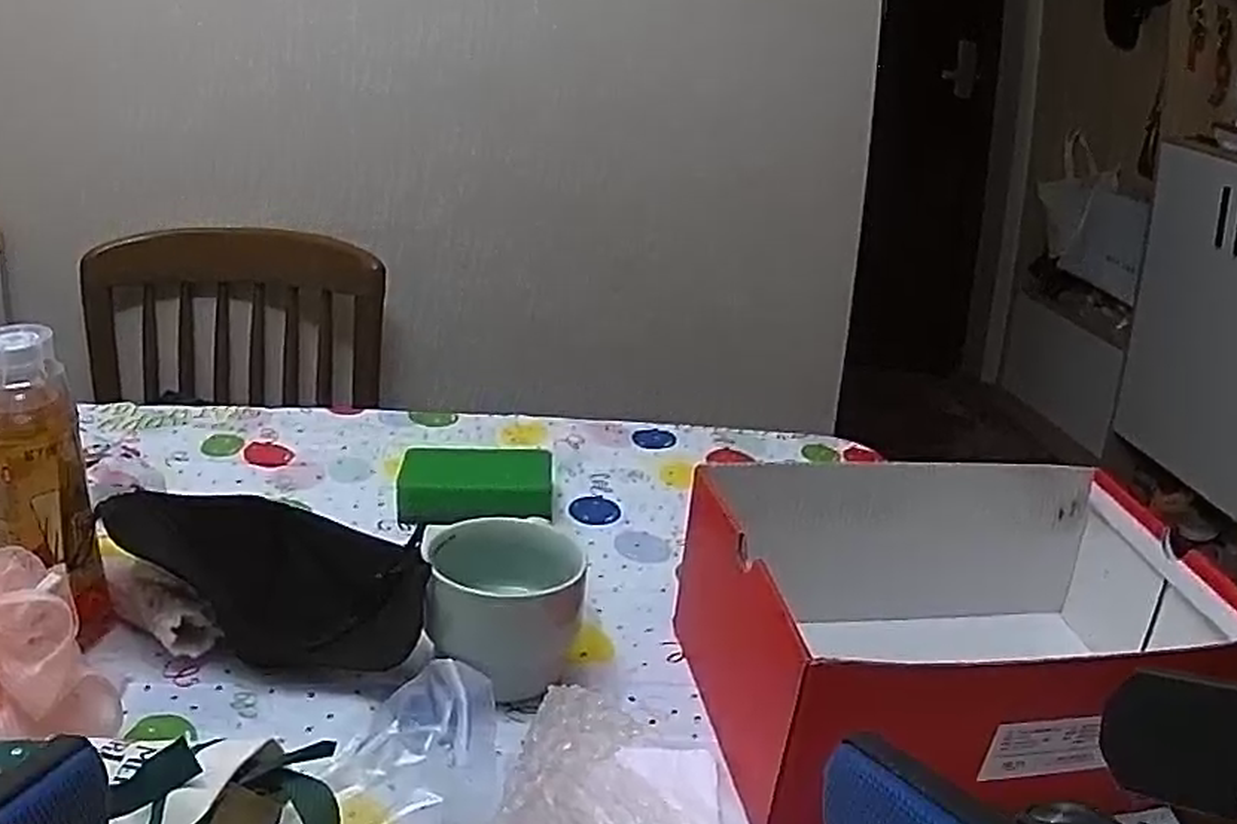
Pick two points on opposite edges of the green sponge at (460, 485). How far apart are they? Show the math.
Real span: about 10.2 cm
Opposite edges: (398, 485), (551, 485)
Span in pixels = 551 - 398 = 153 px
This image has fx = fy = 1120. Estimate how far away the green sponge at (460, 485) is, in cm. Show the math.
Distance = focal length * real span / span in pixels = 1120 * 10.2 / 153 = 74.7 cm
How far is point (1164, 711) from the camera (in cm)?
13.3
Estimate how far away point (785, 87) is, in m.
1.447
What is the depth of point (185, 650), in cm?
57.8
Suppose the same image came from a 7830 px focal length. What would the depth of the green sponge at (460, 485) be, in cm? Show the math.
Distance = focal length * real span / span in pixels = 7830 * 10.2 / 153 = 522.0 cm
